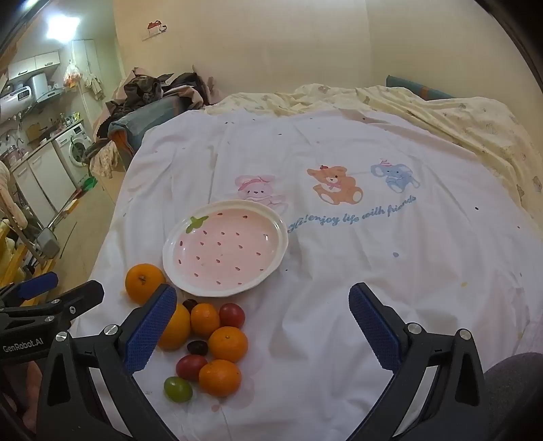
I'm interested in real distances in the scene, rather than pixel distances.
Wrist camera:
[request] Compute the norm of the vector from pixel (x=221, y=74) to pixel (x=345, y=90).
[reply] About 0.908 m
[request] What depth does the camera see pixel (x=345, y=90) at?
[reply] About 1.002 m
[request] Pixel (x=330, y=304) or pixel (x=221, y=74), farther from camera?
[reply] Pixel (x=221, y=74)
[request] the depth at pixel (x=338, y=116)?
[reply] About 0.736 m
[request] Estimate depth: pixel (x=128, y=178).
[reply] About 0.465 m
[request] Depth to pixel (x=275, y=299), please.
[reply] About 0.258 m
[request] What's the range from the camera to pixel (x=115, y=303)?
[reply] About 0.243 m
